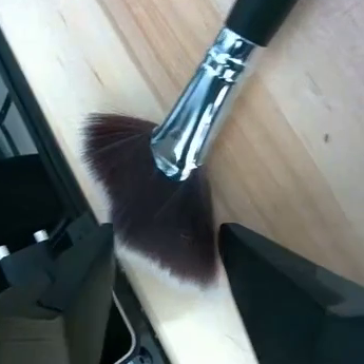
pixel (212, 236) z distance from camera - 12 cm.
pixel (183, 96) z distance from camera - 10 cm.
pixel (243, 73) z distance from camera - 9 cm.
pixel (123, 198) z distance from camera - 12 cm.
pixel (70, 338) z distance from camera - 6 cm.
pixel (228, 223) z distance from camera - 11 cm.
